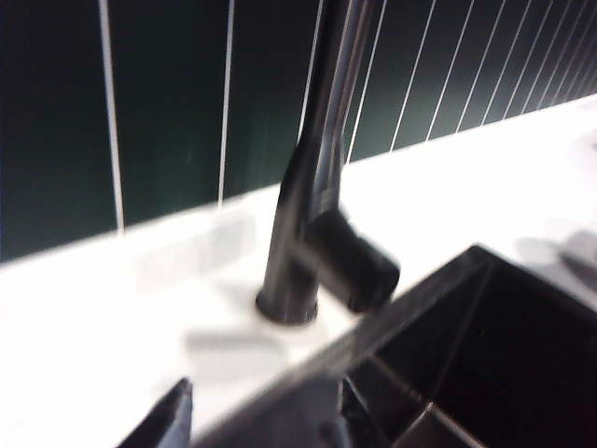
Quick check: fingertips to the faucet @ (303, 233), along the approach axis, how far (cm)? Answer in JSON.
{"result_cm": 16.5}
